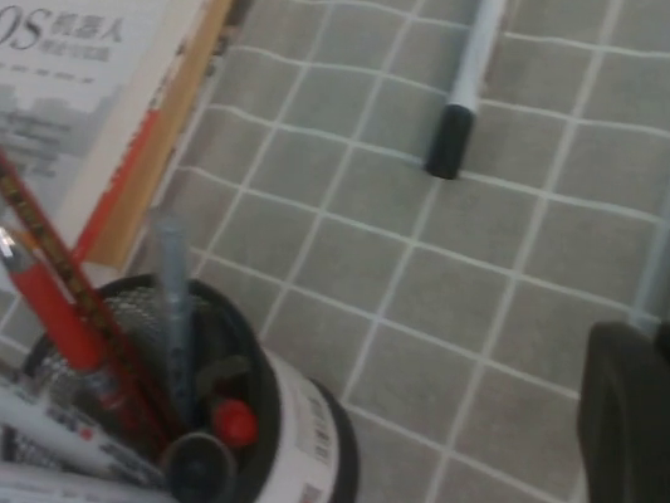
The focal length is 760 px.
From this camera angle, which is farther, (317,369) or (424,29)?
(424,29)

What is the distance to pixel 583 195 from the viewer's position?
0.317m

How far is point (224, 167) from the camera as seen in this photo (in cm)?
38.8

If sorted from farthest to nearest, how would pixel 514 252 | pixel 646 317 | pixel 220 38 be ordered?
pixel 220 38 > pixel 514 252 > pixel 646 317

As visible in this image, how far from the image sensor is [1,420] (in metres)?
0.233

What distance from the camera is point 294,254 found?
352mm

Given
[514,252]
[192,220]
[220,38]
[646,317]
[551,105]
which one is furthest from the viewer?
[220,38]

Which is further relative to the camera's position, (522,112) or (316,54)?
(316,54)

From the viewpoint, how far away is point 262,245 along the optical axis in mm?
360

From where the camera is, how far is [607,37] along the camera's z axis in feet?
1.134

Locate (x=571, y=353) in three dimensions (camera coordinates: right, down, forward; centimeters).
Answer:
(9.0, 3.9, 29.0)

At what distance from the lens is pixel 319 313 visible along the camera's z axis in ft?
1.097

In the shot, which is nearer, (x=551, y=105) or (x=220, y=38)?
(x=551, y=105)

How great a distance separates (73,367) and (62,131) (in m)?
0.167

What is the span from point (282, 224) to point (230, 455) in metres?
0.151

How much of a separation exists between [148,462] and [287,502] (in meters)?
0.050

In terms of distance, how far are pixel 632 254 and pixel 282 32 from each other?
0.730ft

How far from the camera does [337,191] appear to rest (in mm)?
358

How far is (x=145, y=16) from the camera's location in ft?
1.287

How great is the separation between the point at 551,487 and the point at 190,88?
0.270m

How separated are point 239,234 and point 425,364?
115mm

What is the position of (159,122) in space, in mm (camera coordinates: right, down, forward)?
(-93, -68, 403)

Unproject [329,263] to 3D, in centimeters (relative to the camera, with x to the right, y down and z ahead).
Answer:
(-0.2, 0.5, 34.4)
